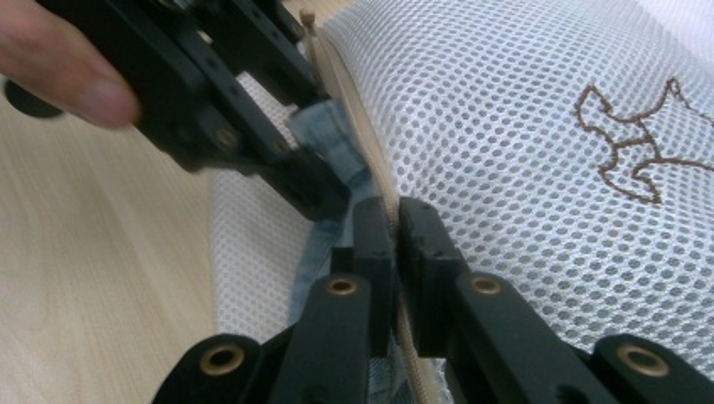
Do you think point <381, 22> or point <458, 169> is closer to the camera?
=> Point <458, 169>.
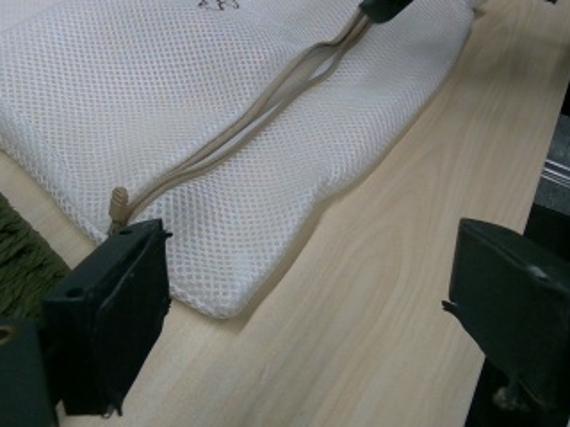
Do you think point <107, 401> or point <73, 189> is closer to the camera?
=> Point <107, 401>.
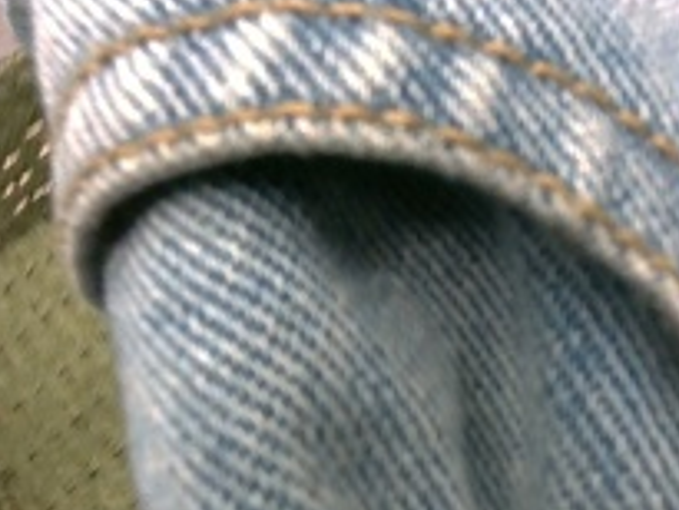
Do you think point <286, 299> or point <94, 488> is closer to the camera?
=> Point <286, 299>.
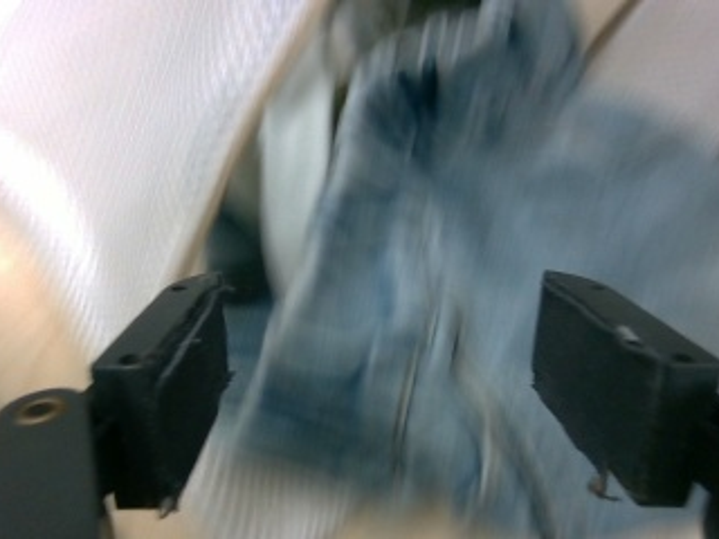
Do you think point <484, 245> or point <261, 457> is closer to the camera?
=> Point <261, 457>.
